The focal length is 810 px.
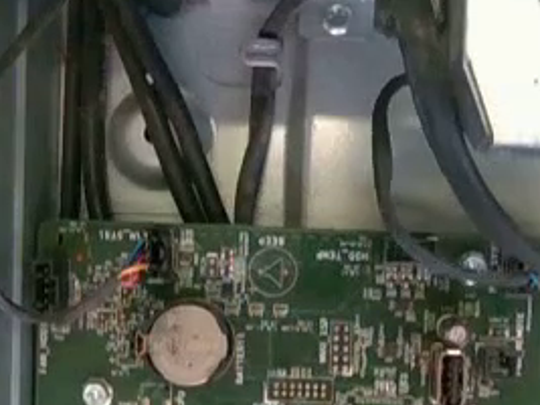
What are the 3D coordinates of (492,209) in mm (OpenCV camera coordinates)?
(41, 1, 146)

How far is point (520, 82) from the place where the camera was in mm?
122

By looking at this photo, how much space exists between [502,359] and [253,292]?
0.065m

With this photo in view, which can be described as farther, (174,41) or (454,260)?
(174,41)

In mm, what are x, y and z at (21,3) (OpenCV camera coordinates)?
(-59, -47, 206)

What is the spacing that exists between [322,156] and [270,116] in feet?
0.058

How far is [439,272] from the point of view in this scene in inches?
7.65

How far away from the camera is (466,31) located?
12.3 centimetres

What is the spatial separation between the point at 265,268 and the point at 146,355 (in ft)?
0.121

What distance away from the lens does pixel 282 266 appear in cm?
20.4

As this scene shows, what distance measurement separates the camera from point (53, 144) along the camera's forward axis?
223mm

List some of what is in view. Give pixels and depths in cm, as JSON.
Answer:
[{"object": "coin battery", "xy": [189, 343], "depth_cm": 19.8}]

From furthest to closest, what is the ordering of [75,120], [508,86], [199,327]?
[75,120], [199,327], [508,86]

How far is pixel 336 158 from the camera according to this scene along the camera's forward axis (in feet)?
0.720

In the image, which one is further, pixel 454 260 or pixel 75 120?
pixel 75 120

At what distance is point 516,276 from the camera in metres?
0.197

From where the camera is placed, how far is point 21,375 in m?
0.202
